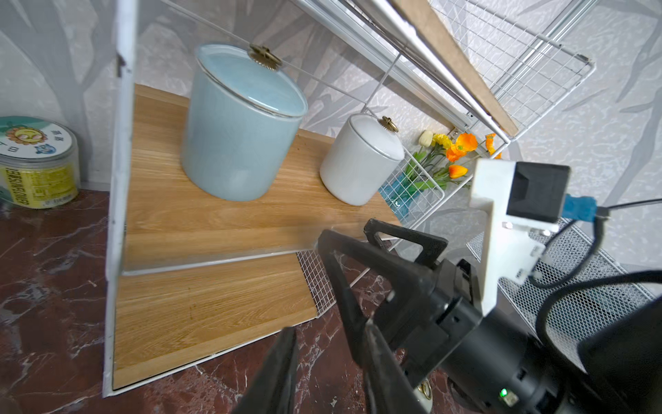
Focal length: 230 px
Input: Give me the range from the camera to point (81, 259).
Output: 316 millimeters
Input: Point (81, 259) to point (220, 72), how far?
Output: 354 millimeters
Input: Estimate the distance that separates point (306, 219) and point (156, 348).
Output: 258 millimeters
